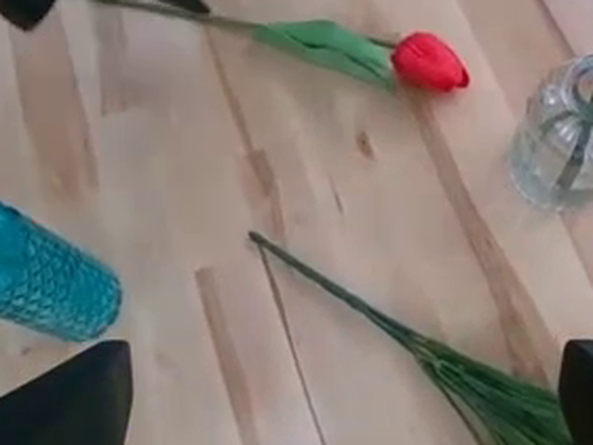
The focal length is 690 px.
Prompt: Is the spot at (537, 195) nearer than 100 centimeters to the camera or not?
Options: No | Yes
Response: Yes

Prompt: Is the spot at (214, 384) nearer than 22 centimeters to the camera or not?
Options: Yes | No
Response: No

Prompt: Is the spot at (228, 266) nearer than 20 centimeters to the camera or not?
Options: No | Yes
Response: No

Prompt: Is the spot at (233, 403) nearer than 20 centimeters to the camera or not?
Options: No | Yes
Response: No

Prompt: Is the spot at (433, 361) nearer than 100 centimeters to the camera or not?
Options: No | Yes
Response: Yes

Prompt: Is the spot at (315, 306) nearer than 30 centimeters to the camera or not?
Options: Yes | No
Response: No

